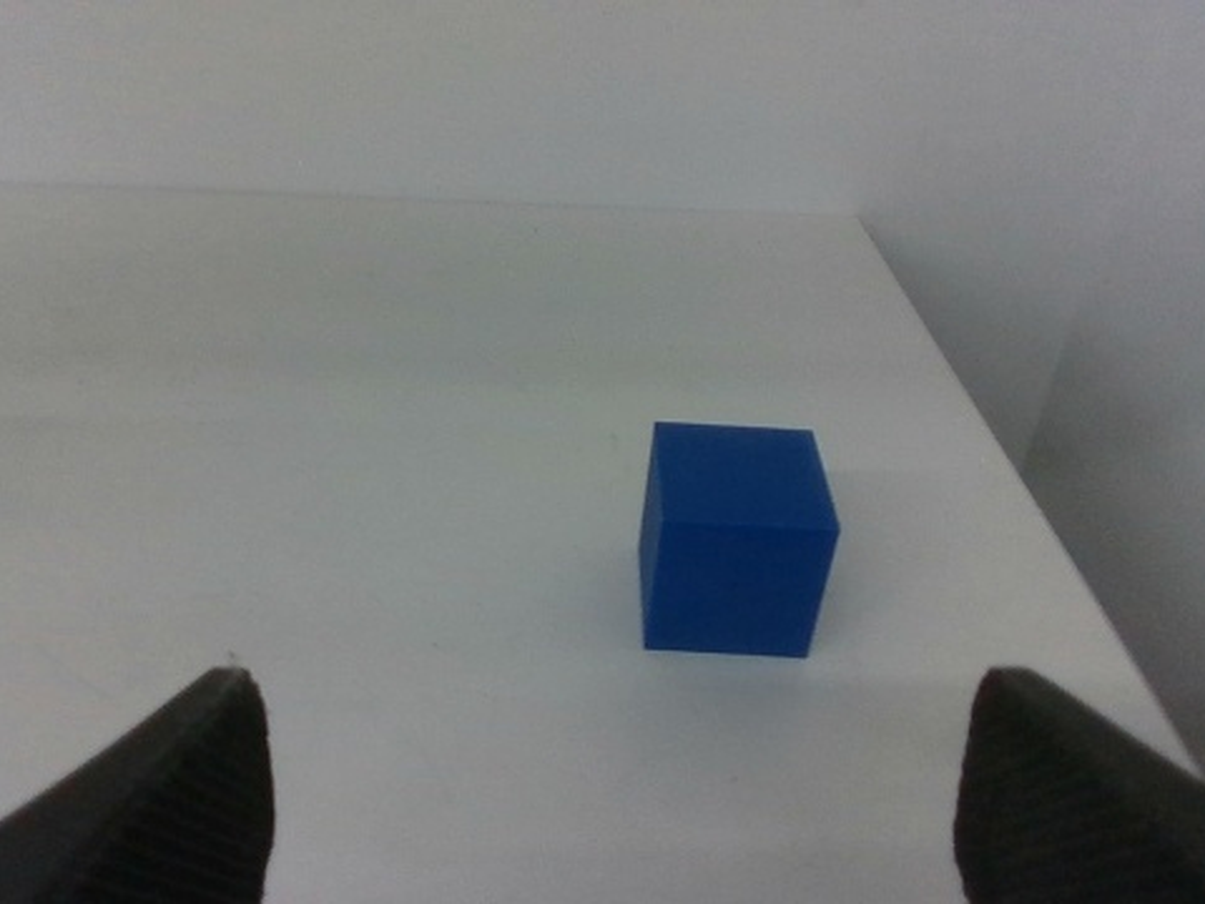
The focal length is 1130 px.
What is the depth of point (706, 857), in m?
0.275
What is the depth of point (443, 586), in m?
0.352
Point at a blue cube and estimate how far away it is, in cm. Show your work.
Position in the image: (739, 518)
Edge pixels: (732, 650), (744, 427)
Span in the image = √((744 - 732)² + (650 - 427)²) = 223 px
Physical span ≈ 6.6 cm
Distance = focal length · physical span / span in the image = 1130 · 6.6 / 223 = 33.4 cm
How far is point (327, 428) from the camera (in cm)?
42.3
